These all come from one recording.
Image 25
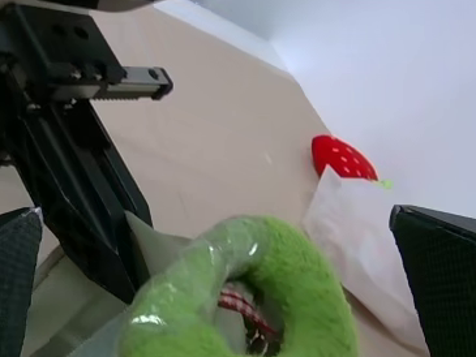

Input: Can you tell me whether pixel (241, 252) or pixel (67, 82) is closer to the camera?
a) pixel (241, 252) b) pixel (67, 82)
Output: a
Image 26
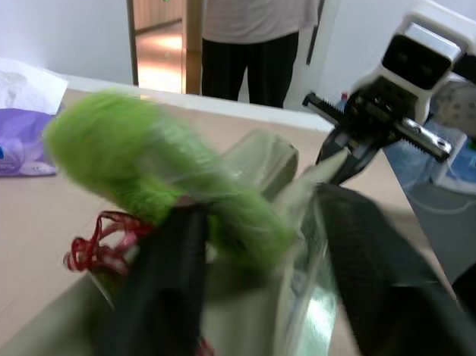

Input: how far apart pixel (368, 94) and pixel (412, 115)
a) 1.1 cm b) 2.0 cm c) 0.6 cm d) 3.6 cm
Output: d
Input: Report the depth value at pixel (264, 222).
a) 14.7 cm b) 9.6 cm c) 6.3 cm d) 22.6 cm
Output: b
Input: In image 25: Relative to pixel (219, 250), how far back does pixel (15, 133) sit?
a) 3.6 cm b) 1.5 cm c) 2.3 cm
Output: a
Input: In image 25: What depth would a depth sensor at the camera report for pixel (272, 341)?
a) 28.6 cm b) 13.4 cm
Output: b
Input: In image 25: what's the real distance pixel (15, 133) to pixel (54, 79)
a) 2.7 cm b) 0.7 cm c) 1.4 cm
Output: a
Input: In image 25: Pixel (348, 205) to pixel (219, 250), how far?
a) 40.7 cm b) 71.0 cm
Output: a
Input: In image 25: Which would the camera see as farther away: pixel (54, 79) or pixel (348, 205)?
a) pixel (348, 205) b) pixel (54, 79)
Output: a
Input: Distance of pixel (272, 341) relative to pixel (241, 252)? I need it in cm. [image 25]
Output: 2.4 cm
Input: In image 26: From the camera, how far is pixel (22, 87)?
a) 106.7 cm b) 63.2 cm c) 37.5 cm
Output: c
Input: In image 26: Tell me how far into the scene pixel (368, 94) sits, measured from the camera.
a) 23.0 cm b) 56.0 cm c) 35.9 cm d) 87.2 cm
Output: a
